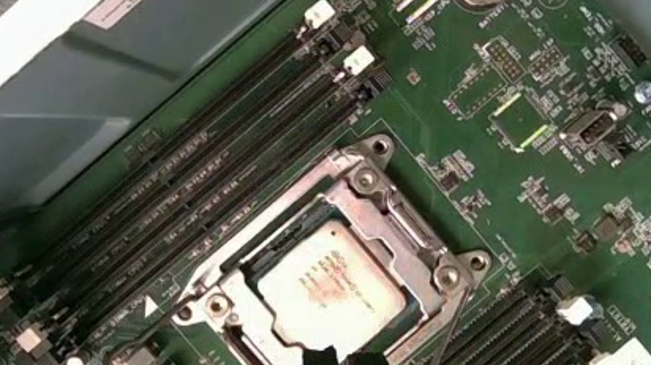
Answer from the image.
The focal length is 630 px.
the cpu - width	0.043 m
lens-to-cpu distance	0.221 m
